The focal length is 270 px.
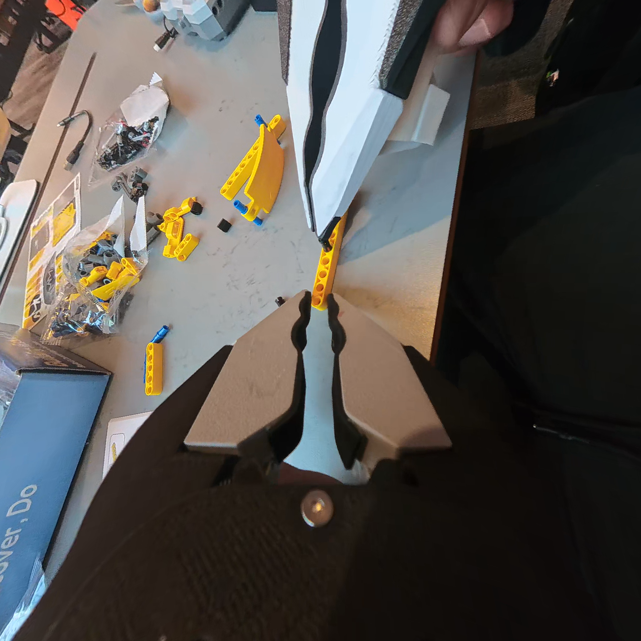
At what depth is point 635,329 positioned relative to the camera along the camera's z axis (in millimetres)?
165

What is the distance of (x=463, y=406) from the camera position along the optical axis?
0.241ft

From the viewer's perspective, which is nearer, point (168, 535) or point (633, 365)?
point (168, 535)

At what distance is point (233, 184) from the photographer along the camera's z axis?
0.677 feet

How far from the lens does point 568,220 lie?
0.629ft

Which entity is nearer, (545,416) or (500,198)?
(545,416)

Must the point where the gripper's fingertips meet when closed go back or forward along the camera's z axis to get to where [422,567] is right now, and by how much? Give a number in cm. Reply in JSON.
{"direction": "back", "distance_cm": 10.9}

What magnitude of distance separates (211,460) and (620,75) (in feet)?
2.584

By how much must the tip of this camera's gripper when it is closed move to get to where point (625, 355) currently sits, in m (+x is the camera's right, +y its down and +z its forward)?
(0.189, 0.037, 0.014)

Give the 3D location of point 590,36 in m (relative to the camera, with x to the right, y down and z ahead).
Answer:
(0.473, -0.497, 0.471)

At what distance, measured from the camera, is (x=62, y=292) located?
26.8 cm

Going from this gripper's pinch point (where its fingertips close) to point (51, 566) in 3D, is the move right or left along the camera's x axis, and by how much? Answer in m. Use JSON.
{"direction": "left", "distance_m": 0.210}

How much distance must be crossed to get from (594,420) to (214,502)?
9.22 inches

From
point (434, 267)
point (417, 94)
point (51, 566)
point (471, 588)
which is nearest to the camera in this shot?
point (471, 588)

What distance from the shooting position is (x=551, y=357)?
0.639 ft

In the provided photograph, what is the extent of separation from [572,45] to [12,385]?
940mm

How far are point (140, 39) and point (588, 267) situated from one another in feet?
1.947

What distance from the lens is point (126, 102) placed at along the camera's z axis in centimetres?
26.4

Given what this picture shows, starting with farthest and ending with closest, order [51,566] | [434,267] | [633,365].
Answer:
1. [51,566]
2. [633,365]
3. [434,267]

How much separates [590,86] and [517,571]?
2.751ft

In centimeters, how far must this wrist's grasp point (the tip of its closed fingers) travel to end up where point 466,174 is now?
20.1

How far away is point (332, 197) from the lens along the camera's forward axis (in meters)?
0.122

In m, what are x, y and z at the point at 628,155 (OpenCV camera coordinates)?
(0.206, -0.111, 0.180)

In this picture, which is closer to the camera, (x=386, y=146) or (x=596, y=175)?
(x=386, y=146)

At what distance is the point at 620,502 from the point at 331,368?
18.7cm

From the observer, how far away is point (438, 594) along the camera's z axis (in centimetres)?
4.0

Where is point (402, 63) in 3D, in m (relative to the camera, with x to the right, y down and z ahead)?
(0.025, -0.080, 0.084)
